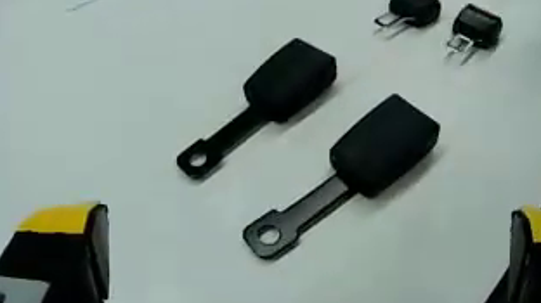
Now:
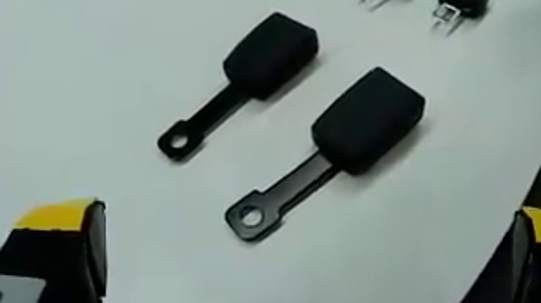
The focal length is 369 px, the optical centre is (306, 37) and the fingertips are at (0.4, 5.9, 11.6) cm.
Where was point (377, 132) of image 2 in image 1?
[393, 156]
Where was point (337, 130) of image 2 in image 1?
[354, 154]
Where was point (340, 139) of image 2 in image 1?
[357, 162]
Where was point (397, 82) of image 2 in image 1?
[413, 109]
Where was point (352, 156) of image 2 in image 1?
[368, 179]
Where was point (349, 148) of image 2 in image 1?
[365, 171]
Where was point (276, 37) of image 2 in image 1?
[296, 62]
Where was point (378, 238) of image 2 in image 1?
[392, 259]
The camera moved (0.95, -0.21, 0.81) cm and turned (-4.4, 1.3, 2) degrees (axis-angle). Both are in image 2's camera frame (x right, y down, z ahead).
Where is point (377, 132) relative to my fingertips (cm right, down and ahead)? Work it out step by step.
In image 1: (393, 156)
Lens distortion: too large to triangulate
Depth by eye ≈ 23.9 cm
Right of the camera ≈ 4.8 cm
Down from the camera ≈ 6.4 cm
From the fingertips = (right, down, depth) - fingertips = (4.8, 6.4, 23.9) - (0.4, 5.9, 11.6) = (4.4, 0.5, 12.3) cm
Between the fingers? no
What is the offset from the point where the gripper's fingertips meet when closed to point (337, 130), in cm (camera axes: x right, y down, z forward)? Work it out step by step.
In image 1: (354, 154)
Lens distortion: too large to triangulate
Depth by eye ≈ 24.2 cm
Right of the camera ≈ 2.1 cm
Down from the camera ≈ 6.3 cm
From the fingertips = (right, down, depth) - fingertips = (2.1, 6.3, 24.2) - (0.4, 5.9, 11.6) = (1.7, 0.4, 12.6) cm
Between the fingers? no
